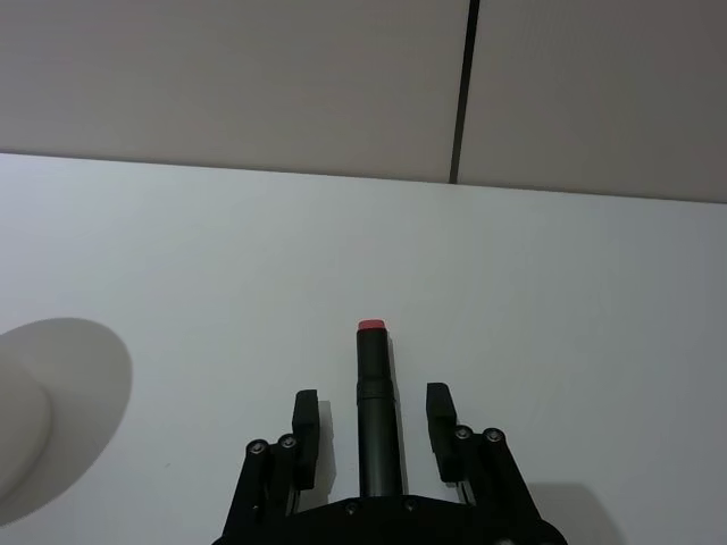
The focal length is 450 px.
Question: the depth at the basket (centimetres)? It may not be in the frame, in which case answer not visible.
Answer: not visible

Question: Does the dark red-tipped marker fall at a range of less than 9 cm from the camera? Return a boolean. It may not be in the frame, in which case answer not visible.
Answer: false

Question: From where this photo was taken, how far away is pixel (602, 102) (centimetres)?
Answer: 22.2

